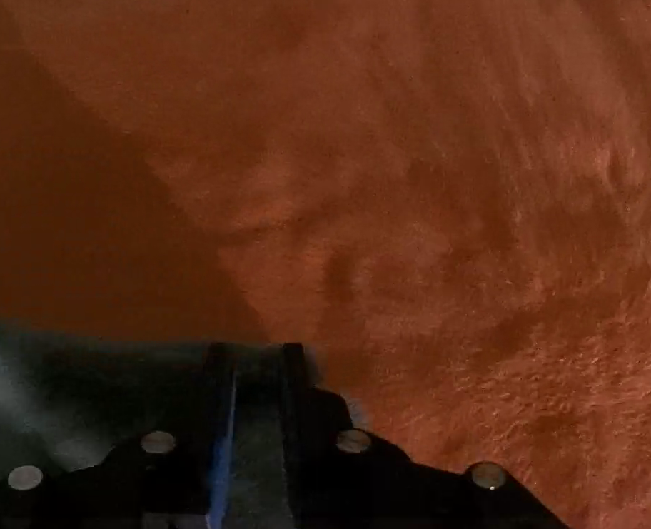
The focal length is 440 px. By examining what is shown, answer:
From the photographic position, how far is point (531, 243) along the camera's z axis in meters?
0.144

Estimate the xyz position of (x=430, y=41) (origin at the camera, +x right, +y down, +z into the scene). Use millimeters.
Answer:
(54, -105, 188)

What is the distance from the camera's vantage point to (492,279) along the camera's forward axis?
0.143m

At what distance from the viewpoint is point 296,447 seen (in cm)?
8.6

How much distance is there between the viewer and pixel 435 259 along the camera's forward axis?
15.1 cm

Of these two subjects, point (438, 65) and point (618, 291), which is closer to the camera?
point (618, 291)

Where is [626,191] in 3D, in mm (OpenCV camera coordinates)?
(121, -26, 143)

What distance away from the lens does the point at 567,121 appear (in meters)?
0.159

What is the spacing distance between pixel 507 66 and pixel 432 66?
3.6cm

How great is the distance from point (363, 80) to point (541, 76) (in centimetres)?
8.4

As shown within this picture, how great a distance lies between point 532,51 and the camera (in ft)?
0.577

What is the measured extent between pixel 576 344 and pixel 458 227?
0.195 feet

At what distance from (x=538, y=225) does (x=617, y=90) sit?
0.294ft

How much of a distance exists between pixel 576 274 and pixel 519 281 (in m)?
0.023

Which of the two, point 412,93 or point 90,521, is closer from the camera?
point 90,521

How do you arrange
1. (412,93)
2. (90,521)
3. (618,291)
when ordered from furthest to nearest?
(412,93)
(618,291)
(90,521)

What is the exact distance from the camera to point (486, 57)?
179 millimetres

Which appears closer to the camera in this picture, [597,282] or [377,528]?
[377,528]

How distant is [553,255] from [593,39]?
0.127m

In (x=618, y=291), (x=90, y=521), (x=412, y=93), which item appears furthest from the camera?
(x=412, y=93)

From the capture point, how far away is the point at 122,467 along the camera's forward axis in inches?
2.87

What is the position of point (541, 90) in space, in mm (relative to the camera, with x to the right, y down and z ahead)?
(99, -74, 168)

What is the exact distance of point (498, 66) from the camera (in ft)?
0.579
